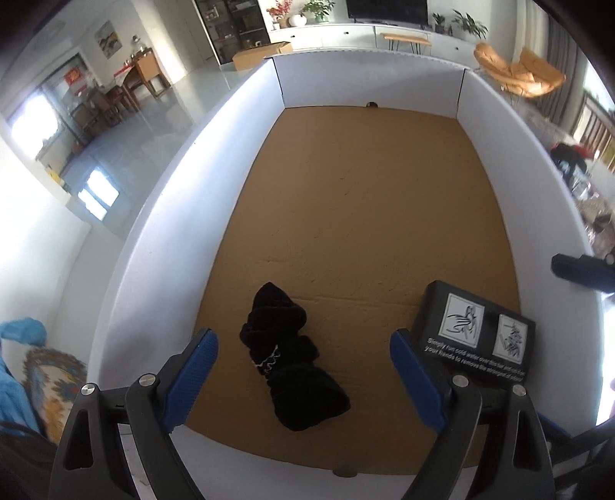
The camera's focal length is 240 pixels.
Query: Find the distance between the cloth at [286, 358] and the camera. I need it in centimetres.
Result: 14.1
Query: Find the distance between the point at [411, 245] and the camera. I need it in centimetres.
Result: 19.2
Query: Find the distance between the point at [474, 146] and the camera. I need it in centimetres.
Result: 23.7
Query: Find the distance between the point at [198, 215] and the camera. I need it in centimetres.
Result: 19.4
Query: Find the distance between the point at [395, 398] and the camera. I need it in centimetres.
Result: 14.3
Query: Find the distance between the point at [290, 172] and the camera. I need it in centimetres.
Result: 25.9
